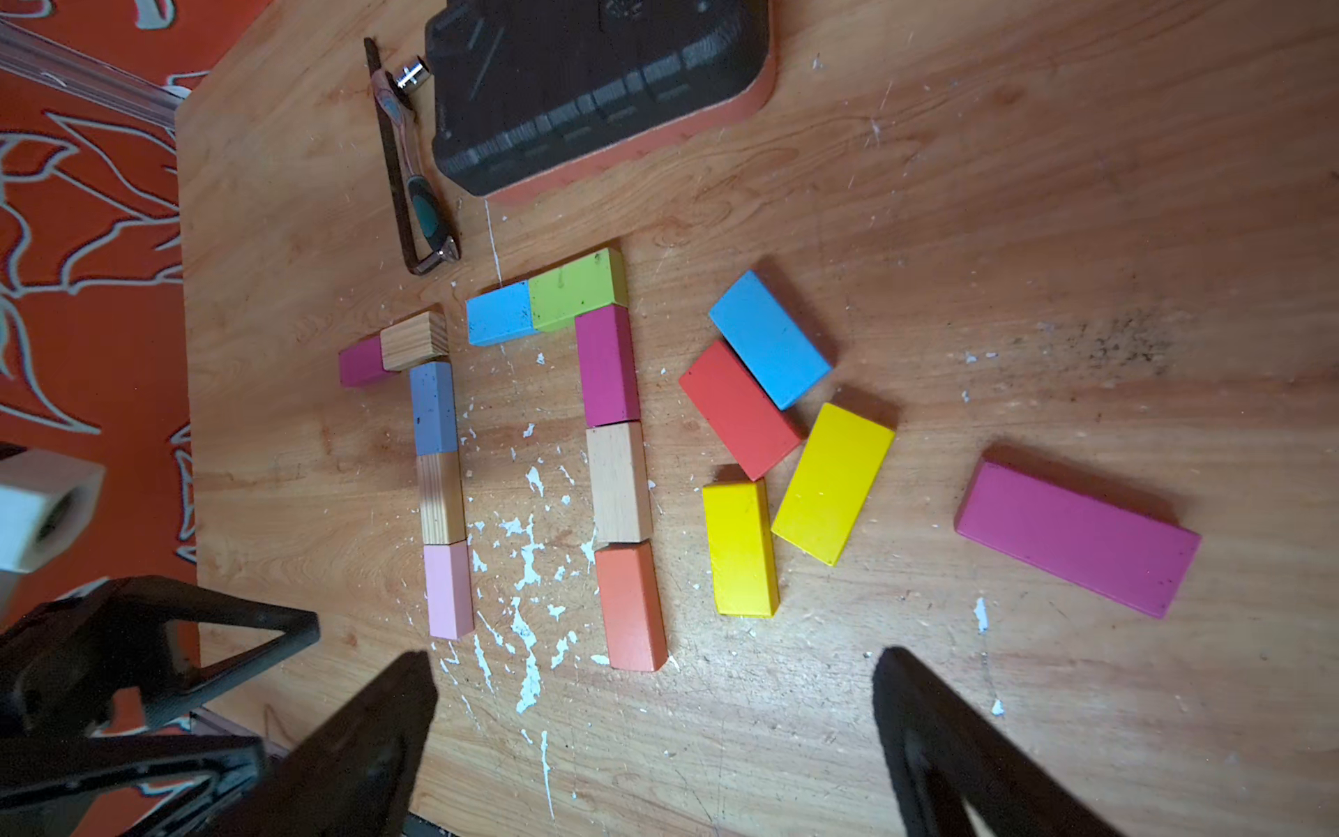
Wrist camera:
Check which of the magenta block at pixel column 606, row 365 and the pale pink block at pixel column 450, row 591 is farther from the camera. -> It's the pale pink block.
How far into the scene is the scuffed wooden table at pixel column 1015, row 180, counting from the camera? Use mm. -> Close to 183 millimetres.
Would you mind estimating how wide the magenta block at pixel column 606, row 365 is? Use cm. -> About 3.2 centimetres, judging by the image.
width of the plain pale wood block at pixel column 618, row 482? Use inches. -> That'd be about 1.3 inches.
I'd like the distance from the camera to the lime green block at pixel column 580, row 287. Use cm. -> About 26.9 centimetres from the camera.
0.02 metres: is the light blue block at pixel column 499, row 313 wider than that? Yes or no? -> Yes
